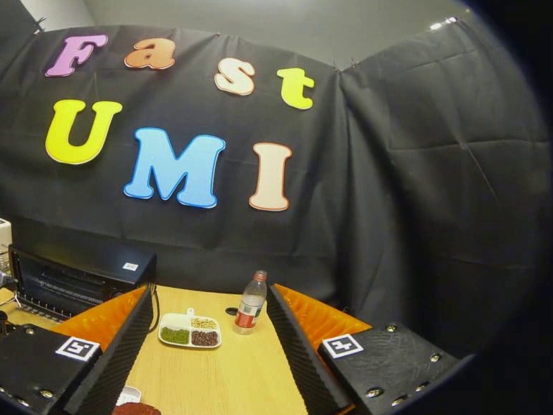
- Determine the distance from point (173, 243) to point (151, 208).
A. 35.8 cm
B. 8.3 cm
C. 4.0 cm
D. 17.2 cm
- D.
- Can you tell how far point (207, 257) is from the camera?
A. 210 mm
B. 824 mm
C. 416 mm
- B.
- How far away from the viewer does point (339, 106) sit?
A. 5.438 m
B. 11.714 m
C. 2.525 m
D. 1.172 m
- D.
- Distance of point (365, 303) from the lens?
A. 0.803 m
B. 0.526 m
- A.
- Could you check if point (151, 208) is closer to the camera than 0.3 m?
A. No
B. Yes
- A.
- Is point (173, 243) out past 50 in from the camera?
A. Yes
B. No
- B.
